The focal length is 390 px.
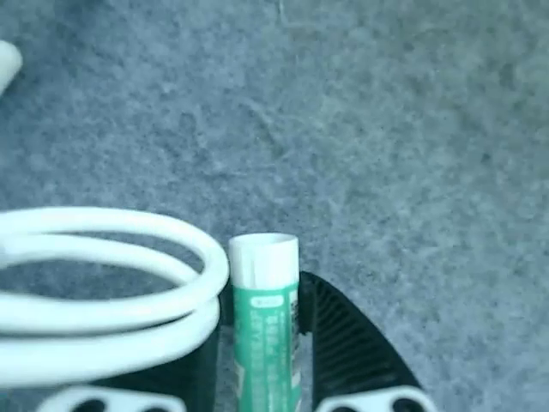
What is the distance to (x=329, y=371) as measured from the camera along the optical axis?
0.281 ft

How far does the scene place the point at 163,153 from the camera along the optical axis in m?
0.14

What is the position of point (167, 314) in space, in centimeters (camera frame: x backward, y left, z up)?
(-9.3, 2.8, -2.6)

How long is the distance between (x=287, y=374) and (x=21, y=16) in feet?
0.50

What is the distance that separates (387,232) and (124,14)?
0.406ft

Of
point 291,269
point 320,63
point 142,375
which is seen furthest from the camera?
point 320,63

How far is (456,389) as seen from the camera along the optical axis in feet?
0.50

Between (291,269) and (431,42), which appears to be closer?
(291,269)

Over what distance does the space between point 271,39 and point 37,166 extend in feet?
0.32

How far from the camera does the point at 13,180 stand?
0.467 ft

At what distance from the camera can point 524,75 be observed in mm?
143

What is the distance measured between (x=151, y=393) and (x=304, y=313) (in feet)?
0.17

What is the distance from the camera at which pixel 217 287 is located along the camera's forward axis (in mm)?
109

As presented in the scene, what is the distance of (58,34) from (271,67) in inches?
3.01

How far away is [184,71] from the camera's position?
14.0cm

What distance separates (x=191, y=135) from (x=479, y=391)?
0.490 feet

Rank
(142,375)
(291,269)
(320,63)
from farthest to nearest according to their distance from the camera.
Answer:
(320,63)
(291,269)
(142,375)

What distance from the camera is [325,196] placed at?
0.14 m

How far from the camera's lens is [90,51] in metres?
0.14

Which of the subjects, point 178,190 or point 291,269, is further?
point 178,190

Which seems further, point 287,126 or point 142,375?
point 287,126

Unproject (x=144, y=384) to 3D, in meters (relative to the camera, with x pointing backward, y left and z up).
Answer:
(-0.079, 0.028, -0.036)

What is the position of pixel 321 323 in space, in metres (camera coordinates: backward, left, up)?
(-0.102, -0.010, -0.031)
